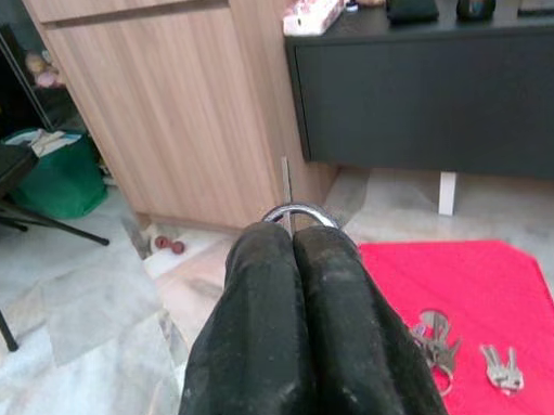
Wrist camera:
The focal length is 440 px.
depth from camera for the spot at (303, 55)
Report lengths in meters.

I'd estimate 1.014 meters.

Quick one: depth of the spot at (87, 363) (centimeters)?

The depth is 108.0 centimeters.

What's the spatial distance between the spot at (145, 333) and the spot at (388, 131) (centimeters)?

roughly 80.0 centimeters

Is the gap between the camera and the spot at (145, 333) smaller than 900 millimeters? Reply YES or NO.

NO

